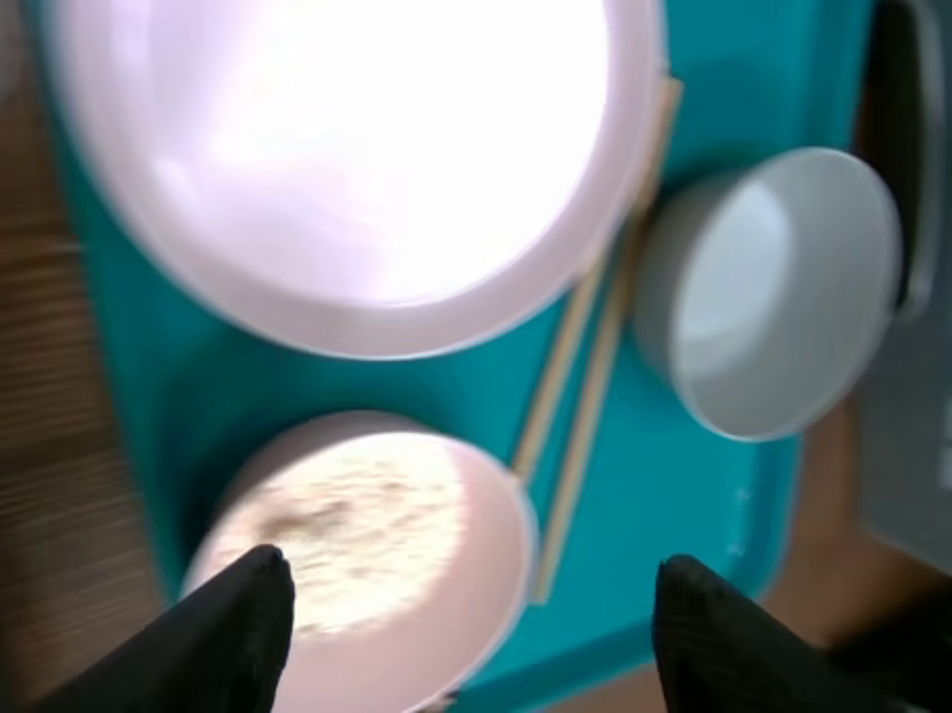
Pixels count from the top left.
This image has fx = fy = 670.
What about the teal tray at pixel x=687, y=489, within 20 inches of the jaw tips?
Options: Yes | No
Yes
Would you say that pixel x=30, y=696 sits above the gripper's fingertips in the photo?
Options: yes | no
no
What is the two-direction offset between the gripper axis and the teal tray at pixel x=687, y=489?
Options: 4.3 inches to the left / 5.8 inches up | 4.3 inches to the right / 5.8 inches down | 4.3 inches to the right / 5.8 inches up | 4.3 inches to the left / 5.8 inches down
4.3 inches to the right / 5.8 inches down
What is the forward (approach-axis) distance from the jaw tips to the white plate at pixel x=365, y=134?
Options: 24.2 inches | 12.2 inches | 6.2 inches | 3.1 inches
6.2 inches
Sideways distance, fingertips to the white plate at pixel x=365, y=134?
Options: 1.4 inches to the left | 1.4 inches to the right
1.4 inches to the left
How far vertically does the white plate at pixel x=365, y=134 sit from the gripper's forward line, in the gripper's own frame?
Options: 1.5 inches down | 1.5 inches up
1.5 inches up
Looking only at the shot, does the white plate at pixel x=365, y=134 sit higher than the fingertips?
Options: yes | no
yes
